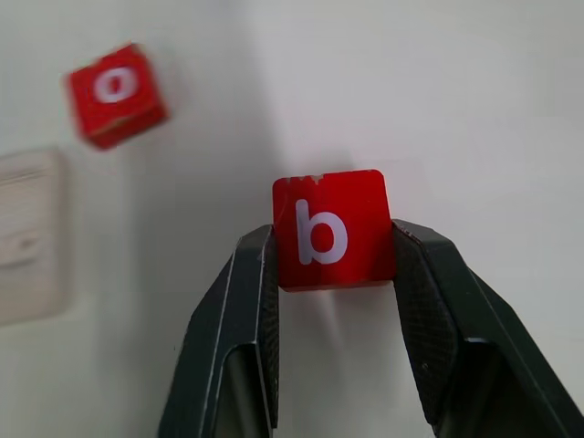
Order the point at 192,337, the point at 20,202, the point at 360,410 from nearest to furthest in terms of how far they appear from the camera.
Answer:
the point at 192,337 < the point at 360,410 < the point at 20,202

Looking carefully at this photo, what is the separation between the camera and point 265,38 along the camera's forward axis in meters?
0.142

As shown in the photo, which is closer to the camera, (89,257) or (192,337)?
(192,337)

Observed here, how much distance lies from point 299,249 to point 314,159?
37 millimetres

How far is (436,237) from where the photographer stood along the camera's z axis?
0.080m

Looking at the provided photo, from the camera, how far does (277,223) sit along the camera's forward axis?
101 mm

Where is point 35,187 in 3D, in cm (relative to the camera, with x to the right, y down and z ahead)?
(-9.1, -1.1, 12.8)

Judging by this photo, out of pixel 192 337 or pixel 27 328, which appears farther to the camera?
pixel 27 328

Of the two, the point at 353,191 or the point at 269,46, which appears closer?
the point at 353,191

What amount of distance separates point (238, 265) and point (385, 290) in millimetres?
46

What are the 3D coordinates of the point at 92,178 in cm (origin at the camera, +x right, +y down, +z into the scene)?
(-7.0, -1.5, 13.0)

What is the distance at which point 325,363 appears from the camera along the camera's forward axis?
0.317 ft

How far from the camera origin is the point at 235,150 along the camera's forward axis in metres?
0.129

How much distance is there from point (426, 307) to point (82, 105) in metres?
0.130

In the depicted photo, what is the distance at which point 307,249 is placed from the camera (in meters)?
0.097

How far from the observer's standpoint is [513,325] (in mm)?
61

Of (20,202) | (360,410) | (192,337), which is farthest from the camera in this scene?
(20,202)

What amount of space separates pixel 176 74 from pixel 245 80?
1.07 inches

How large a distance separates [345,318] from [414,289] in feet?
0.092

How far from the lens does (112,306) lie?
4.53 inches

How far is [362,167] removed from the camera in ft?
0.380

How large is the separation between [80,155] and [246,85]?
2.65 inches

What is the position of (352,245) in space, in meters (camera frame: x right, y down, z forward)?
(0.018, 0.007, 0.096)
